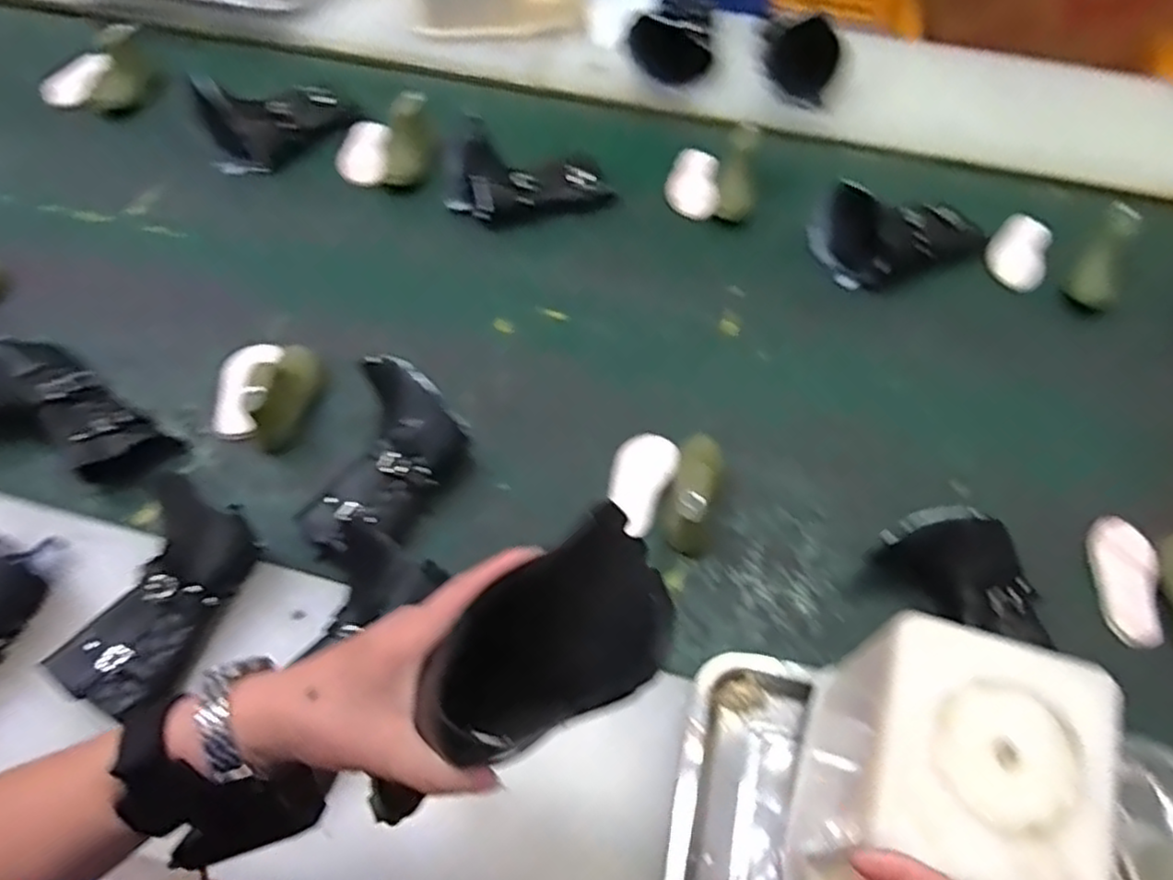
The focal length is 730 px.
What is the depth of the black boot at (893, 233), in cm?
91.7
